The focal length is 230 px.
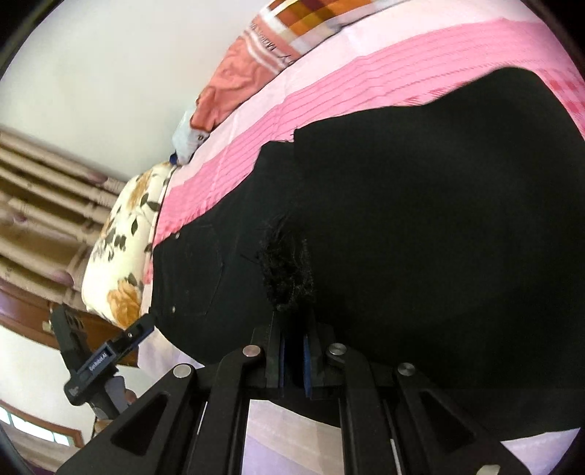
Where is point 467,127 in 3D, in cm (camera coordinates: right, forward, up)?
(10.4, 8.8, 7.0)

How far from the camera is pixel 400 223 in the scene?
108mm

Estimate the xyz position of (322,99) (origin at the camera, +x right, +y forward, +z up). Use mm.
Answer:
(33, 203, 158)

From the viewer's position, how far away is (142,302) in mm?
542

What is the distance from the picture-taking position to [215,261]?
22.0 cm

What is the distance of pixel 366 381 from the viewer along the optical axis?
0.06m

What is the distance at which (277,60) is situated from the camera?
0.30m

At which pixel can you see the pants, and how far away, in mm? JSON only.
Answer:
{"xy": [402, 219], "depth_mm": 108}

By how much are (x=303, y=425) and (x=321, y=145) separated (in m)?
0.19

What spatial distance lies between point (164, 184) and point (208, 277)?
0.56 meters

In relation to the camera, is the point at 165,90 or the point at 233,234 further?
the point at 165,90

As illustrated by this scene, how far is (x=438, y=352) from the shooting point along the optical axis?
0.256 feet

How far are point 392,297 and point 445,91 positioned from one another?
15.1 centimetres

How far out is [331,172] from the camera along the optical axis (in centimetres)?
14.6

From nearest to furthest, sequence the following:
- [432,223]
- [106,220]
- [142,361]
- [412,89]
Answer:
[432,223] → [412,89] → [142,361] → [106,220]

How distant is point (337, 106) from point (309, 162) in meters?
0.08

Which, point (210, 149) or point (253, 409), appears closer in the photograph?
point (253, 409)

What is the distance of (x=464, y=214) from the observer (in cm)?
8.5
